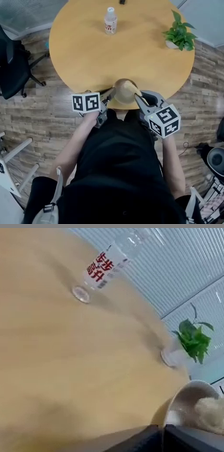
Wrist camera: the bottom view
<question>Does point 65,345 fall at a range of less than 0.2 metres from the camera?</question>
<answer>no</answer>
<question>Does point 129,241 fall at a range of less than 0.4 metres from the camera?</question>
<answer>yes</answer>
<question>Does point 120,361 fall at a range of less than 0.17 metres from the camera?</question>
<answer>no</answer>
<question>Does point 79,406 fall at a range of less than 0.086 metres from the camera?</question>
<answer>no</answer>
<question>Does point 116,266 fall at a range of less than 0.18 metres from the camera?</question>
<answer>no</answer>
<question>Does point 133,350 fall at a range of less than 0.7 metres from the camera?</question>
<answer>yes</answer>
